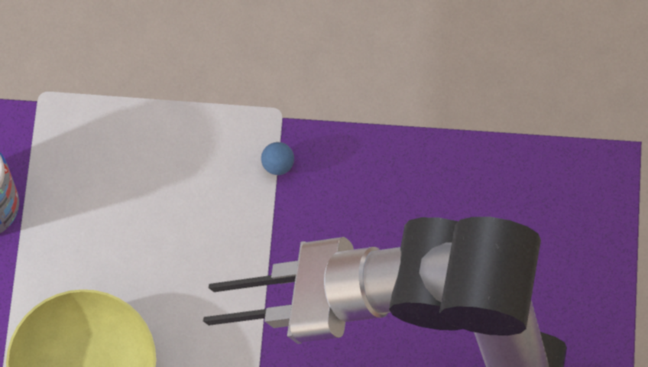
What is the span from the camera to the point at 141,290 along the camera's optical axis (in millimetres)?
2913

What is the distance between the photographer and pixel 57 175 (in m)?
2.963

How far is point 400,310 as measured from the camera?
252.3cm

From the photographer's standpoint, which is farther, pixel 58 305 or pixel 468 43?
pixel 468 43

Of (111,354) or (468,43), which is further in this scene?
(468,43)

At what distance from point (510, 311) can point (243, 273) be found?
24.32 inches

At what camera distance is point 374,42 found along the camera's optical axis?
13.054 ft

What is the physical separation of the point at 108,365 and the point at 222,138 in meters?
0.314

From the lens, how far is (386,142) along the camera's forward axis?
2.975 metres

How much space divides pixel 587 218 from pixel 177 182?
1.616 feet

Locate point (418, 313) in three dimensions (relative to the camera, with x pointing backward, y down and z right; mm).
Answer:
(-2521, 133, 97)

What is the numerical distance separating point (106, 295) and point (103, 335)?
2.29 inches

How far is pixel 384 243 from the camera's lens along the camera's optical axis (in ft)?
9.617

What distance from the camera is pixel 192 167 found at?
116.75 inches

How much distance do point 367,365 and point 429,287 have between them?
0.419 m

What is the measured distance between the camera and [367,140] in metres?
2.977

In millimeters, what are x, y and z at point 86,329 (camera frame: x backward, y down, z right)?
(-2888, 172, -278)

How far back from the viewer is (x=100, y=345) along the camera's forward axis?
113.61 inches

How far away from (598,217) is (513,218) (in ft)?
0.335

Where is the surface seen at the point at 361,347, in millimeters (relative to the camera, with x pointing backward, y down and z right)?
(-2888, 192, 44)
